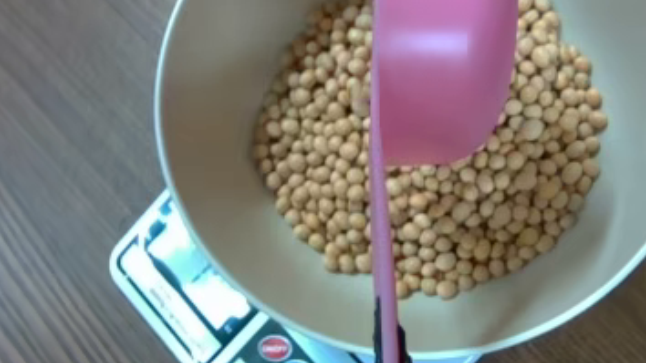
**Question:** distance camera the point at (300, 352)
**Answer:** Around 25.2 centimetres

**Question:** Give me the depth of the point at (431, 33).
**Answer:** Around 10.4 centimetres

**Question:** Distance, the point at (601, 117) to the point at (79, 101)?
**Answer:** Around 26.2 centimetres

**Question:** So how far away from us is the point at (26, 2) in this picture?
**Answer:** Around 35.7 centimetres

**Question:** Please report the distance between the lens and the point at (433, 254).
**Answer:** Around 21.4 centimetres

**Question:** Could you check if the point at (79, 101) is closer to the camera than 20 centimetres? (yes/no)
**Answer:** No

